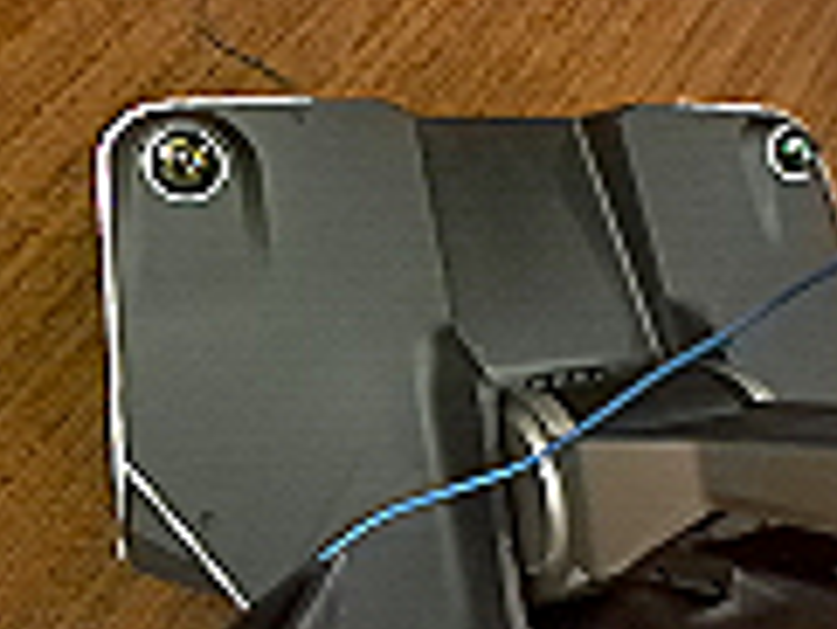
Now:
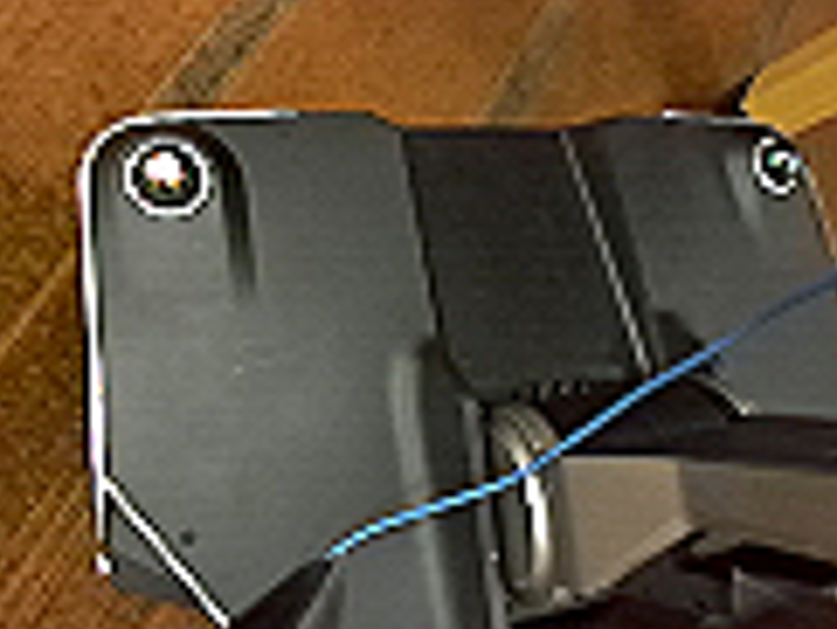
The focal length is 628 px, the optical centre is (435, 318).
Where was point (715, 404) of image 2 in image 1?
[729, 390]
